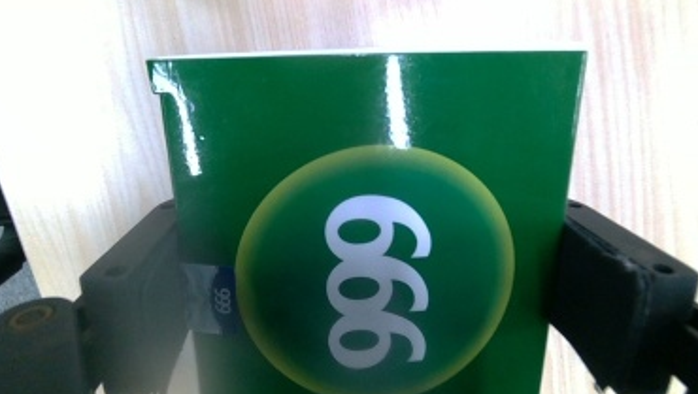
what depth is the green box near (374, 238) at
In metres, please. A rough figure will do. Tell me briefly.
About 0.08 m.

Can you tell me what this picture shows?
A shiny green box with a yellow-edged circle and silvery digits on its face sits between two black gripper fingers, above a pale wood-grain surface.

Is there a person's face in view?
No, there isn't one.

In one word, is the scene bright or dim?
Bright

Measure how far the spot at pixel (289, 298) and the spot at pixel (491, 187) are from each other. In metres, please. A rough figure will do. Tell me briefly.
Straight line: 0.04 m.

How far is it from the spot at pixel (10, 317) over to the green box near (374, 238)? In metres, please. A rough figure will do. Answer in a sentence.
My estimate is 0.06 m.

